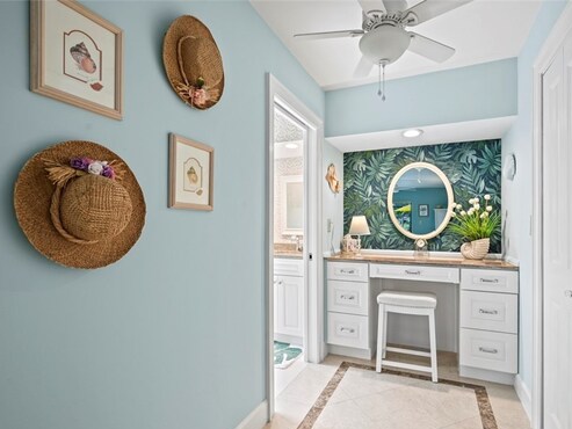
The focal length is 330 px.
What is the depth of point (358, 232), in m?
3.32
